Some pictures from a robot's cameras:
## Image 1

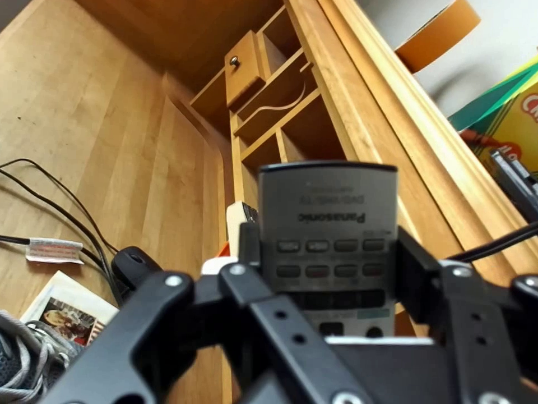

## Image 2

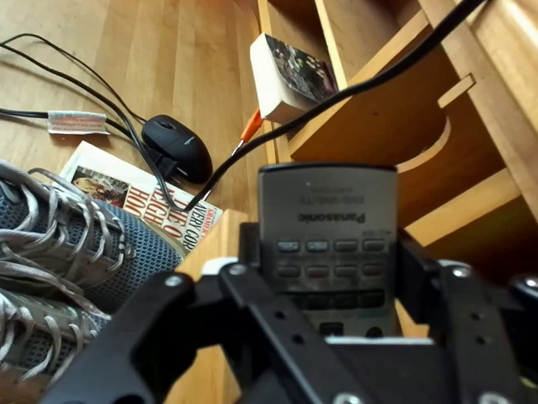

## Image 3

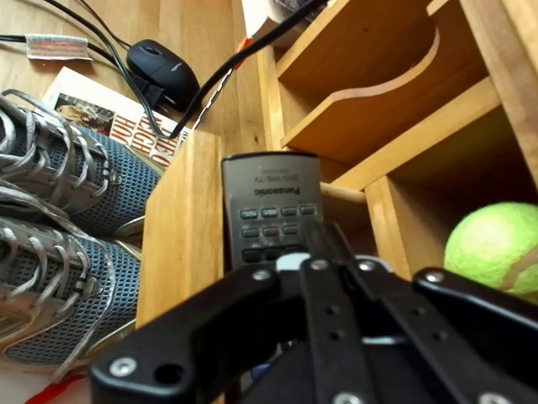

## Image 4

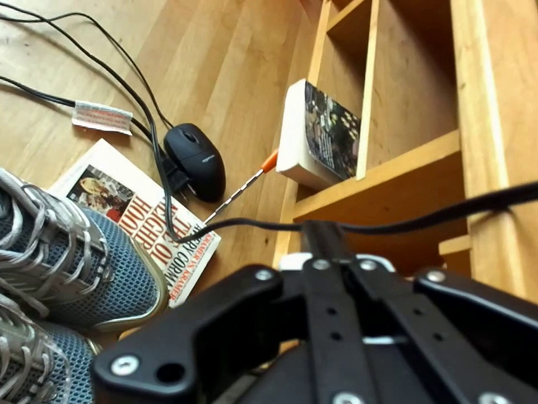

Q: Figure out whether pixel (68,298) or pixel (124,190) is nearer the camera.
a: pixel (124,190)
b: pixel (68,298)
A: b
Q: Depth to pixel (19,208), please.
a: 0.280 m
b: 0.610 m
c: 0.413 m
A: a
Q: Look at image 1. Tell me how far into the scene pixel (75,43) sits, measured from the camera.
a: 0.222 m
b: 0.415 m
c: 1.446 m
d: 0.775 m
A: d
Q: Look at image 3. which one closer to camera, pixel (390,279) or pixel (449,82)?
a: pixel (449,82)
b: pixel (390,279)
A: b
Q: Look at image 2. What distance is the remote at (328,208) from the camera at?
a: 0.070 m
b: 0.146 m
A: b
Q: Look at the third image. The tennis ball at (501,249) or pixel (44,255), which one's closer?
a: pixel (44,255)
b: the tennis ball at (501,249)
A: b
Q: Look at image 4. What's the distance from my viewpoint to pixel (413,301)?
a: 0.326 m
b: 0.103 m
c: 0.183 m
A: b
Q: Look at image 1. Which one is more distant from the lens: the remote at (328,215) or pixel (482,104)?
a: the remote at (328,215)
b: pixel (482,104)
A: b
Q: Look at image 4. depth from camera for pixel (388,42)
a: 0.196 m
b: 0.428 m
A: b
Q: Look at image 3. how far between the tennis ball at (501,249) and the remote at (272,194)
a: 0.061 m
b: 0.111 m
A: b
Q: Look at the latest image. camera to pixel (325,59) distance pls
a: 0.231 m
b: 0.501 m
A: b
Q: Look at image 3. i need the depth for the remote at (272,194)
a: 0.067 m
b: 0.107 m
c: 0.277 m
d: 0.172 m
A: d
